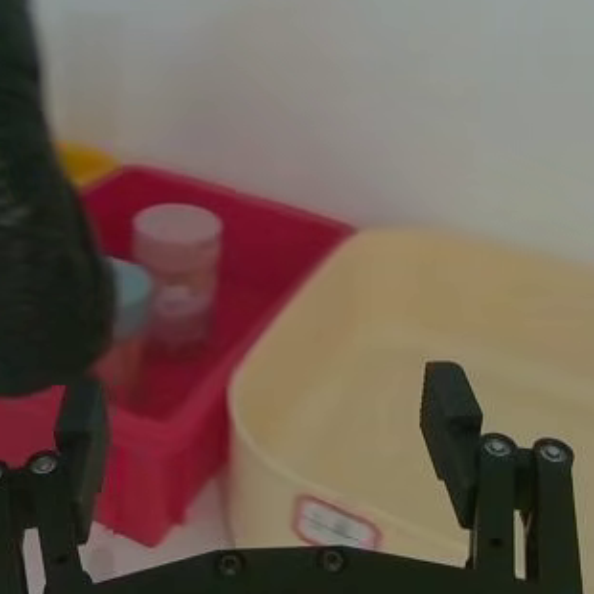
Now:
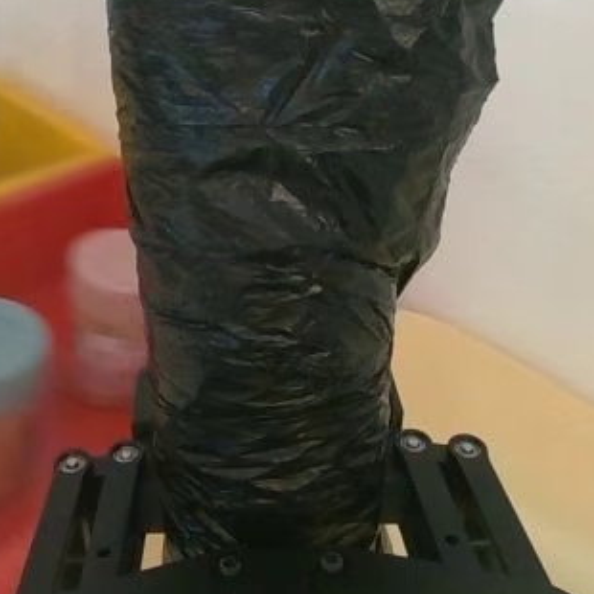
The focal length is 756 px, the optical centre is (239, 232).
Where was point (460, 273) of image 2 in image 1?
[435, 194]
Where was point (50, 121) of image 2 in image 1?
[60, 147]
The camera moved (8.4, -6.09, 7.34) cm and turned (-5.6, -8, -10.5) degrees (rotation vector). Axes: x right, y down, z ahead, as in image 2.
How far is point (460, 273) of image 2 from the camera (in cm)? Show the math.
Match in image 1: (435, 194)
Lens distortion: small
With the camera's turn undone = (435, 194) rotated by (5.6, 8, 10.5) degrees = (565, 165)
Disparity in y = 165 - 273 = -108 px
Pixels from centre = 165 - 232 = -67 px
Depth = (focal length × move down - pixels from centre × move ahead) / disparity = (756 × (-6.09) - (-67) × 7.34) / (-108) = (-4604.04 - (-491.78)) / (-108) = -4112.26 / (-108) = 38.1 cm
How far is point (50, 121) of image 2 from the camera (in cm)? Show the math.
Match in image 1: (60, 147)
Lens distortion: small
With the camera's turn undone = (60, 147) rotated by (5.6, 8, 10.5) degrees = (191, 52)
Disparity in x = 191 - 50 = 141 px
Pixels from centre = 191 - 239 = -48 px
Depth = (focal length × move right - pixels from centre × move ahead) / disparity = (756 × 8.4 - (-48) × 7.34) / 141 = (6350.4 - (-352.32)) / 141 = 6702.72 / 141 = 47.5 cm
